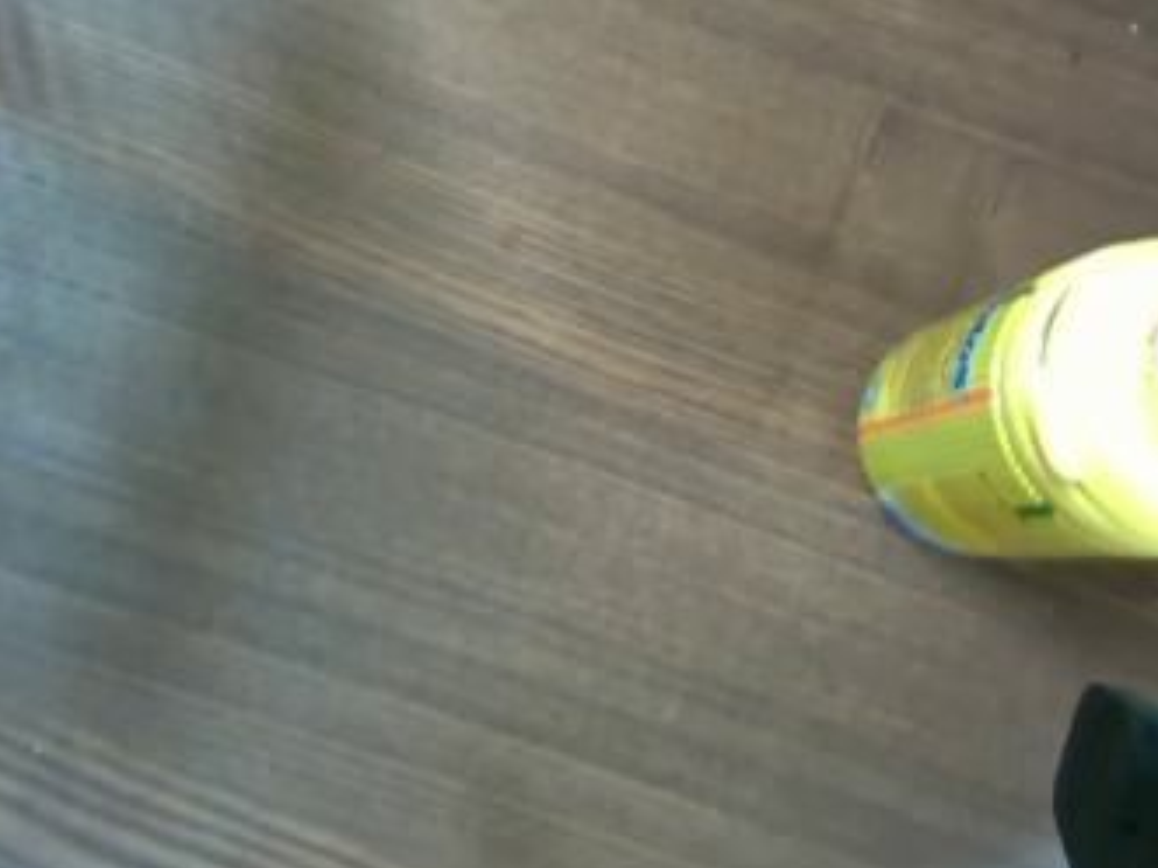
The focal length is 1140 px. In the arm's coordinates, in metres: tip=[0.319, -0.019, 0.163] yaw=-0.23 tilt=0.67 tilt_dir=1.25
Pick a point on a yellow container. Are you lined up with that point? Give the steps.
Yellow container: at (1103, 418)
Where the gripper would land if lowered straight down: (433, 646)
Gap right in the image ≈ 0.109 m
Gap up in the image ≈ 0.042 m
Image right, in the arm's axes = (cos(yaw), sin(yaw)) = (cos(-0.23), sin(-0.23)) = (0.974, -0.228)
Image up, in the arm's axes = (-sin(yaw), cos(yaw)) = (0.228, 0.974)
Move = gap right × image right + gap up × image up = 0.109 × (0.974, -0.228) + 0.042 × (0.228, 0.974) = (0.116, 0.016) m
Goal = tip + move = (0.319, -0.019) + (0.116, 0.016) = (0.435, -0.003) m
Distance to move = √(0.116² + 0.016²) = 0.117 m
Lined up (within 0.02 m)? 0.117 ≥ 0.02, so no
